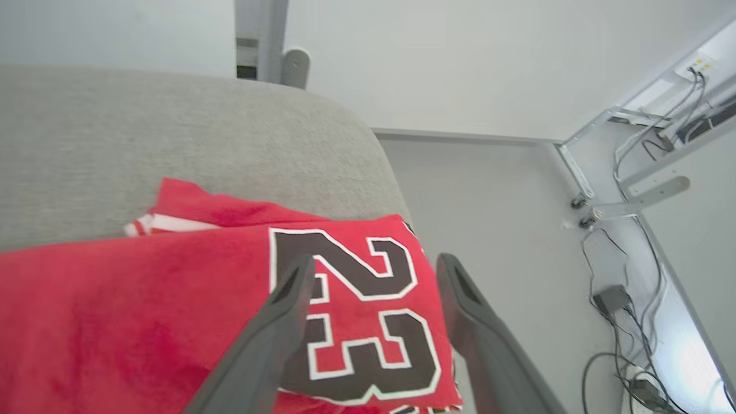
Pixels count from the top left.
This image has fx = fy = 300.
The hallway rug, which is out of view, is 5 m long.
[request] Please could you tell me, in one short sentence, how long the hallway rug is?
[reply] The hallway rug is 5 m long.
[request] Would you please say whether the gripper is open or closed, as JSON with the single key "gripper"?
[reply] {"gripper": "open"}
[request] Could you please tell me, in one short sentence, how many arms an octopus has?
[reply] An octopus has eight arms.
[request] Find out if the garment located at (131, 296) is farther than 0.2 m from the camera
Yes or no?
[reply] no
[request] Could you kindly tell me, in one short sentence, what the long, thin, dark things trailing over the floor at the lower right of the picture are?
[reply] They are electrical cables.
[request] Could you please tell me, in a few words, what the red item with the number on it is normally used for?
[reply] Wearing as clothing
